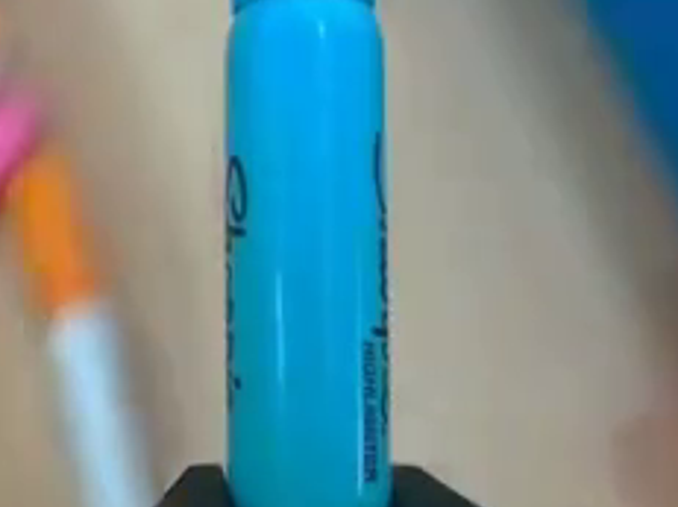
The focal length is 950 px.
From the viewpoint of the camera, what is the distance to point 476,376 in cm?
21.0

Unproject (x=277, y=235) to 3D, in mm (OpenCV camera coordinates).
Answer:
(-6, -2, 94)

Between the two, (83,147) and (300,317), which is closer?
(300,317)

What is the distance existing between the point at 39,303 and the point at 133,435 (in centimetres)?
3.2

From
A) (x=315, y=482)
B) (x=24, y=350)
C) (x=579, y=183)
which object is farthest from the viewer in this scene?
(x=579, y=183)

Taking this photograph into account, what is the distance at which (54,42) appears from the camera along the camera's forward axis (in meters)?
0.22

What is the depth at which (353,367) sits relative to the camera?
9.4cm

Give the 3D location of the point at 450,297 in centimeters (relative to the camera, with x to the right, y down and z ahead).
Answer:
(2.4, 1.0, 21.6)

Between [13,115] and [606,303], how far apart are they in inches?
5.40

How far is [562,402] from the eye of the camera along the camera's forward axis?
0.21 m

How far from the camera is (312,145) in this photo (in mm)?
94

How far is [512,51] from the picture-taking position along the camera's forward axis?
0.24m

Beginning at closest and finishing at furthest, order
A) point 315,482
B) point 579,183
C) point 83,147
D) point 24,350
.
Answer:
point 315,482
point 24,350
point 83,147
point 579,183

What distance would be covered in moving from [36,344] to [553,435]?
0.11 meters

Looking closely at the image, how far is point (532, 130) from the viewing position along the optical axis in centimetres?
23.8

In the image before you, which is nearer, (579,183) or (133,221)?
(133,221)

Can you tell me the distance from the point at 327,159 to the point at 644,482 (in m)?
0.15

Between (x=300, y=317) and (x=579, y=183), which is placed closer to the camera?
(x=300, y=317)

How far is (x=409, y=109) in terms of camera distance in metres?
0.23

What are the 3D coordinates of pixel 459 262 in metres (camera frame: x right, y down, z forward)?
(0.026, 0.002, 0.220)

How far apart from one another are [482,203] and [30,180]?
0.334 ft

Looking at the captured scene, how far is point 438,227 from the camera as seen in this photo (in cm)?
22.2

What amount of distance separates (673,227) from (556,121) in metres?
0.04
